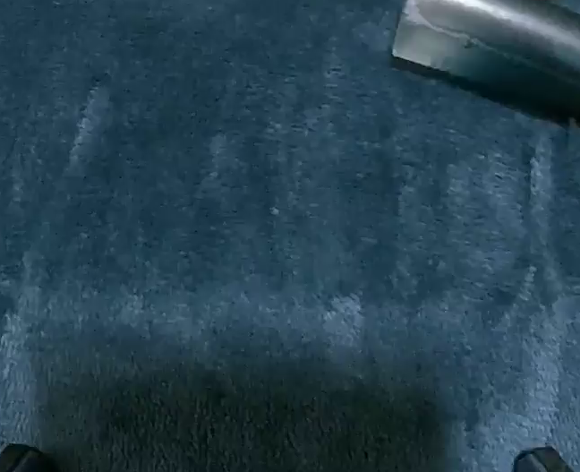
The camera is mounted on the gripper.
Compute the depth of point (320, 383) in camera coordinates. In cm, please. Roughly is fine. 10
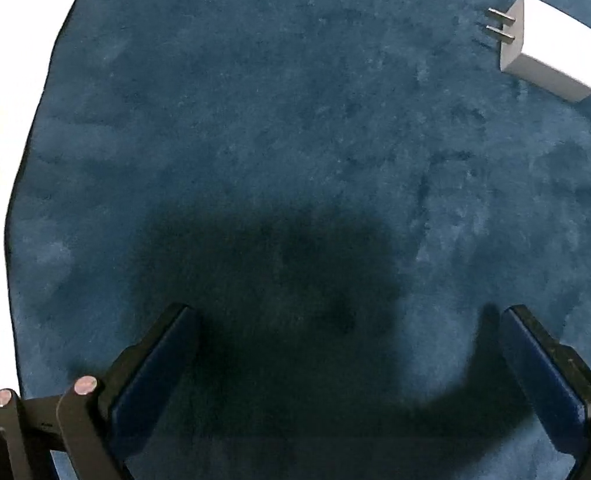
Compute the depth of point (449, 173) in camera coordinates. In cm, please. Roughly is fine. 12
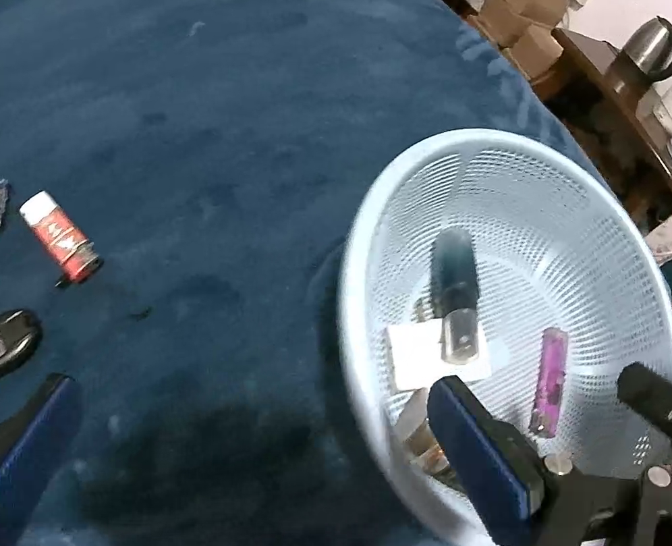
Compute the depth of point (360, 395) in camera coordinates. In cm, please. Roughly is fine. 16
